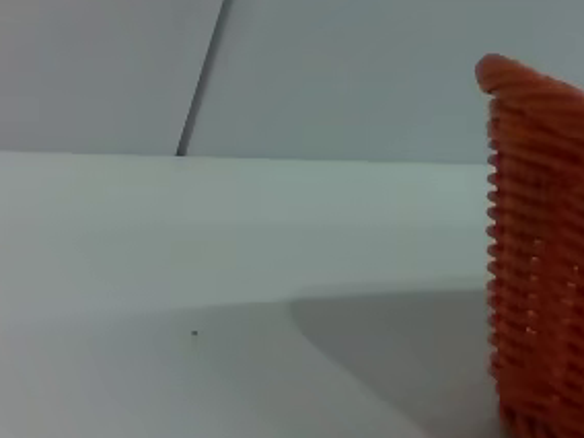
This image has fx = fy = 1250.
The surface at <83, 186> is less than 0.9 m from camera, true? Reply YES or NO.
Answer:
YES
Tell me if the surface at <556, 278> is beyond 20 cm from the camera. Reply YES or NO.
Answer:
YES
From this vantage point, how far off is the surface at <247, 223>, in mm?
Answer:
486 mm
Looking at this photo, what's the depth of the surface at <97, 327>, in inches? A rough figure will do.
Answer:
15 in
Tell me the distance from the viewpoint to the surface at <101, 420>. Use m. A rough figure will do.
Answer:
0.33 m
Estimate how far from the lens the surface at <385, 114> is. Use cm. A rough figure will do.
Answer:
58 cm
